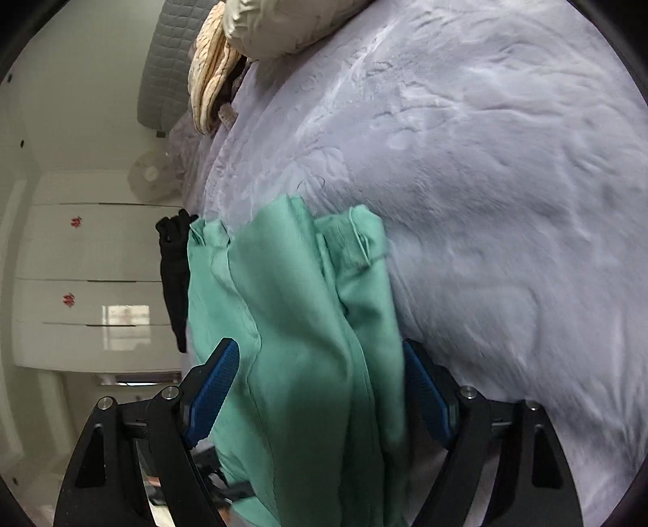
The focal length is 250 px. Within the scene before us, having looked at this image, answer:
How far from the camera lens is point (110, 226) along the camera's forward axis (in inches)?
61.29

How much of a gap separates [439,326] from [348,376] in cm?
4.2

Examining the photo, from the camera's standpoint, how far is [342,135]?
0.441ft

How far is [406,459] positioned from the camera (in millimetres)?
87

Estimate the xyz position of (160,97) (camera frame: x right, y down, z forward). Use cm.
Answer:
(-97.4, -110.3, 99.8)

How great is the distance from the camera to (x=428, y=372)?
8.1 cm

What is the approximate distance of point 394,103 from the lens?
0.103 meters

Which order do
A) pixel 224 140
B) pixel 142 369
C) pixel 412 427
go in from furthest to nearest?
pixel 142 369
pixel 224 140
pixel 412 427

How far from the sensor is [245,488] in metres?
0.173

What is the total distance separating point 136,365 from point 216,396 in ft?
7.100

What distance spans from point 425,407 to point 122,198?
8.065 ft

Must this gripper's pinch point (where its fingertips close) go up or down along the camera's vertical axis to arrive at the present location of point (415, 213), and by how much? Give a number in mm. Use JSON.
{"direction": "up", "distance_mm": 64}

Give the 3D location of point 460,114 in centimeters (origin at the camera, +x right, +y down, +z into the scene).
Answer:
(5.7, -6.6, 7.4)

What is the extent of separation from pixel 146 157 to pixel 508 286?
2.212m

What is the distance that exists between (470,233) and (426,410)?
0.066 meters

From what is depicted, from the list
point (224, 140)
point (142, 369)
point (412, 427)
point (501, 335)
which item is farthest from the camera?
point (142, 369)

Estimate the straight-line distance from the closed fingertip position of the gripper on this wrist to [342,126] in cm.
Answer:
13.1

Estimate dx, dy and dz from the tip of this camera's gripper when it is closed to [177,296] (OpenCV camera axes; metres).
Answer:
(-0.407, 0.014, 0.507)

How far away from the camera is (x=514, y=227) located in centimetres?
6.3

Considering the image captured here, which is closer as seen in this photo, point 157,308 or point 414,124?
point 414,124

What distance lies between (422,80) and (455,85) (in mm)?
20

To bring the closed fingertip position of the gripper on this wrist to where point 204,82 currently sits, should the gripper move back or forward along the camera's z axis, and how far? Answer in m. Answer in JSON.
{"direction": "forward", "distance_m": 0.276}

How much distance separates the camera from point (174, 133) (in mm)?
1117

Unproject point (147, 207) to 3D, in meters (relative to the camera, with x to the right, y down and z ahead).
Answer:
(-1.505, -0.619, 1.756)

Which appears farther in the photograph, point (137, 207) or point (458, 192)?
point (137, 207)

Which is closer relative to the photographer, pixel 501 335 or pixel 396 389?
pixel 501 335

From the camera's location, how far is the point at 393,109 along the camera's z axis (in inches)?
4.09
